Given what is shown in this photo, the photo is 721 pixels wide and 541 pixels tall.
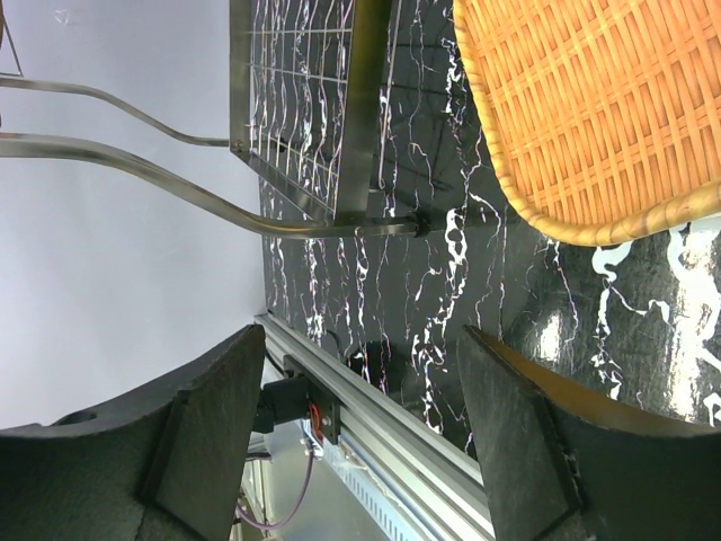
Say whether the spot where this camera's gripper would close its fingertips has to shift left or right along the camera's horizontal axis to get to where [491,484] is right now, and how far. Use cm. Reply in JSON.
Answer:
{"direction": "right", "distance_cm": 3.4}

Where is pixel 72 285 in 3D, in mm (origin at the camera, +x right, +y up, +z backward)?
(-510, -18, -762)

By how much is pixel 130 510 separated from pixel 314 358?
592mm

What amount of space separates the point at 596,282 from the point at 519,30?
144 mm

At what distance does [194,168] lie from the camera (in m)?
0.825

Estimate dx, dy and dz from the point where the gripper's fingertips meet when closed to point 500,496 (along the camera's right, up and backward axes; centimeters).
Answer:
(3.4, -3.3, 4.6)

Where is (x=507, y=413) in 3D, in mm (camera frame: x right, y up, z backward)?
(32, -30, -97)

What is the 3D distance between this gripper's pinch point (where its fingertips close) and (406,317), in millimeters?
281

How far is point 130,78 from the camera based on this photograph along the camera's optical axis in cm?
74.9

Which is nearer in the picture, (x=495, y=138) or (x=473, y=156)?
(x=495, y=138)

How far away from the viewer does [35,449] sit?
0.046 m

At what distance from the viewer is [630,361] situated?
0.780 ft

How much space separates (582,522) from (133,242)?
86.5 centimetres

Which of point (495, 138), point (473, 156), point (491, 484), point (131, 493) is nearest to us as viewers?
point (131, 493)

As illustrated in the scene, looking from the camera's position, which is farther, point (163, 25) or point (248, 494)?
point (248, 494)

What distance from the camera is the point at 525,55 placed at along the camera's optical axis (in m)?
0.229

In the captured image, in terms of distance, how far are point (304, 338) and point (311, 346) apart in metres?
0.029

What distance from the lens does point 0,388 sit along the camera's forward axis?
74.2 centimetres

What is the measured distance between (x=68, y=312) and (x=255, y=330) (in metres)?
0.800

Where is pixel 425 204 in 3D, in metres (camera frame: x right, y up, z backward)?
(0.052, 0.061, -0.383)

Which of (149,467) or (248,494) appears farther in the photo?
(248,494)

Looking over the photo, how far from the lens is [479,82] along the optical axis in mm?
247

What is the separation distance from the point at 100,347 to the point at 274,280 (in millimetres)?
348

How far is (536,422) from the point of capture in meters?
0.080

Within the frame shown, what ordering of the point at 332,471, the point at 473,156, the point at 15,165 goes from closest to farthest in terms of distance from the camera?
1. the point at 473,156
2. the point at 332,471
3. the point at 15,165

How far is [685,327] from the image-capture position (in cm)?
21.2

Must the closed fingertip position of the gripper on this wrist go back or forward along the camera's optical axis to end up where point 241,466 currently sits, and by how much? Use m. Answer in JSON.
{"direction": "back", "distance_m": 0.030}
